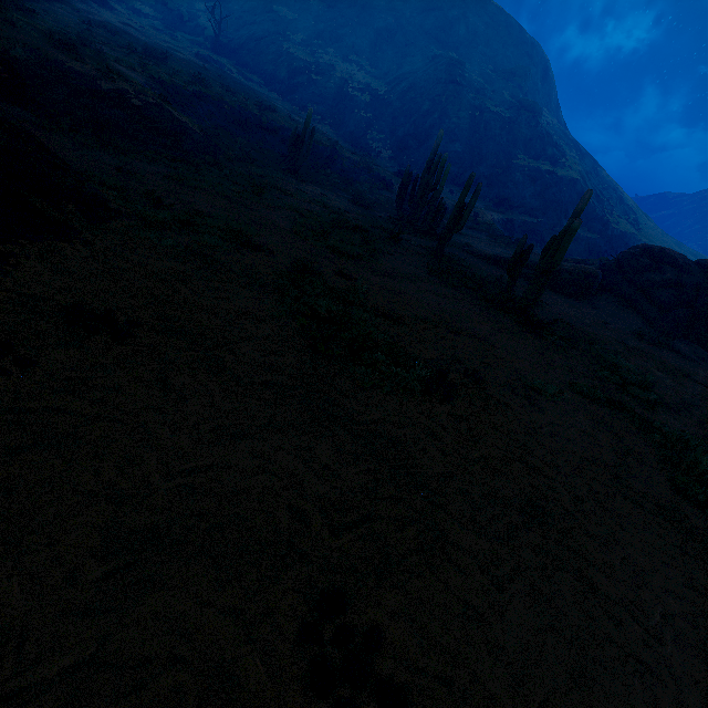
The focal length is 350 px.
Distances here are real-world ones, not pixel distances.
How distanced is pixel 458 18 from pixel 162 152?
274 ft

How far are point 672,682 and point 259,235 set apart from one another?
34.3 ft

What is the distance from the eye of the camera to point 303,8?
63.7 metres

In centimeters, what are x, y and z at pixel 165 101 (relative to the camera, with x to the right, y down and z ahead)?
(-1014, -1359, 1903)

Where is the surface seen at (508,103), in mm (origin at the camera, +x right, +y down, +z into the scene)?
(25094, -40743, 57562)

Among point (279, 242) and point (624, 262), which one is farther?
point (624, 262)

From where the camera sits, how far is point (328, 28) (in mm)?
63000

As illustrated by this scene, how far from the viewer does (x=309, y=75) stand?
5253 cm

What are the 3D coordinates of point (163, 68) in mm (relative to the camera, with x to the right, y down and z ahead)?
(-14134, -21180, 26219)

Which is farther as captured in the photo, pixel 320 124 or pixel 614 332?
pixel 320 124

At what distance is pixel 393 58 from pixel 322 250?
7480 cm

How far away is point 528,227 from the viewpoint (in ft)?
143

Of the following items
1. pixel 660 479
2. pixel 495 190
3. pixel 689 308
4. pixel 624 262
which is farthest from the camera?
pixel 495 190

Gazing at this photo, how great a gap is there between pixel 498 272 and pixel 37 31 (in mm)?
23684

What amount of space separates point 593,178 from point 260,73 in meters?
57.1

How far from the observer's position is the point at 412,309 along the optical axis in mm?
8484

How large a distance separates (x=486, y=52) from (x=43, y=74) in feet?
272

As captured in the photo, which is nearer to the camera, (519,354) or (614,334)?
(519,354)

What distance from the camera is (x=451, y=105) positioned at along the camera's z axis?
52.9 m

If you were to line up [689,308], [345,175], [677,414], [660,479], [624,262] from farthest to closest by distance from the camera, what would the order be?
[345,175], [624,262], [689,308], [677,414], [660,479]

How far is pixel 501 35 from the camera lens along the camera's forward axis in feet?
234

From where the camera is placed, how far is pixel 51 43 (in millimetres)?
15734

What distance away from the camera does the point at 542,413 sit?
592cm
